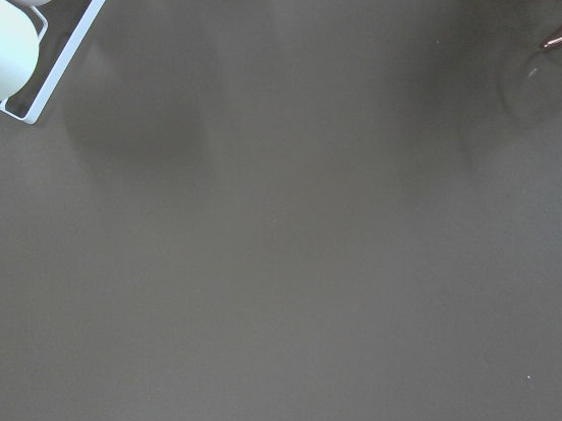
[INFO] camera range to pixel <108, 346> (cm): 39
[INFO] 3D distance between pixel <235, 6> and pixel <97, 287> (cm): 27
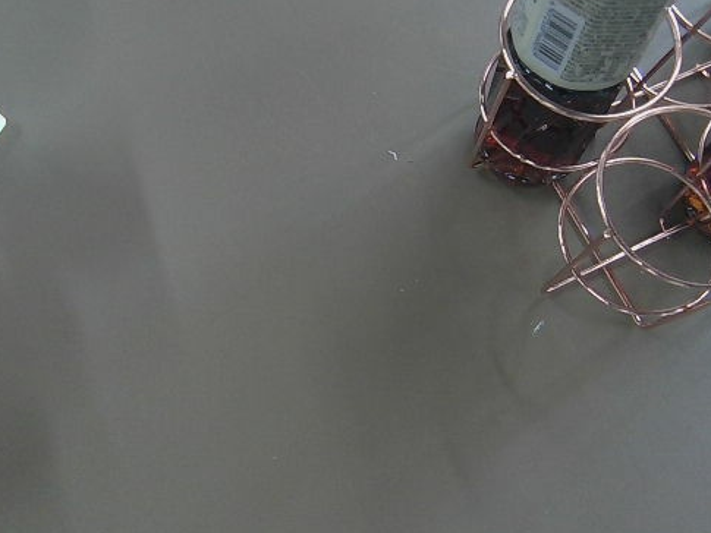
[INFO] camera range to pixel <151, 76> (cm): 44
[INFO] 3D distance between pixel <327, 330> and pixel <702, 176> (cm): 22
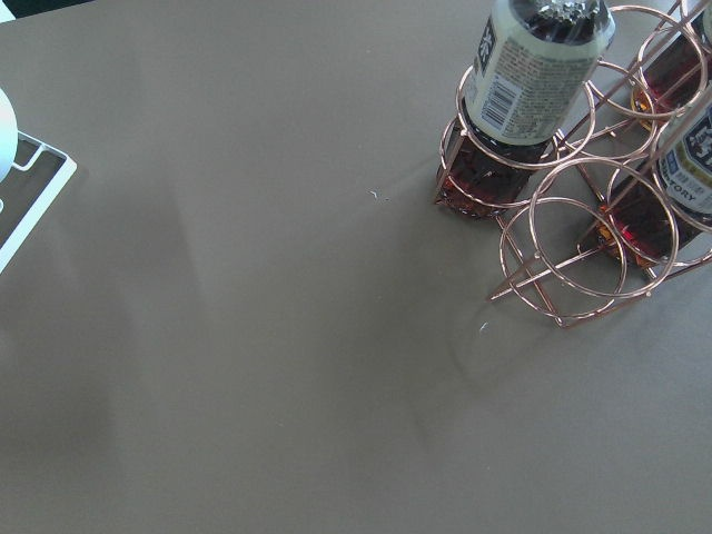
[INFO] camera range to pixel <330, 118> (cm): 44
[INFO] 3D distance between pixel <71, 82> and pixel <613, 466> (cm): 53
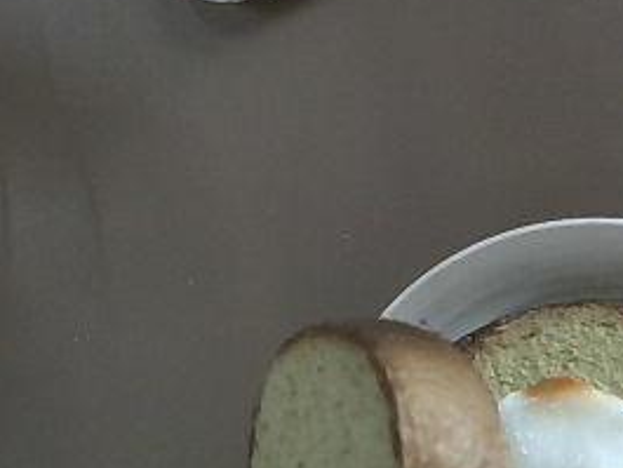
[INFO] camera range to pixel <168, 299> (cm): 45
[INFO] 3D distance between pixel <55, 436> and pixel <513, 62> (cm): 26
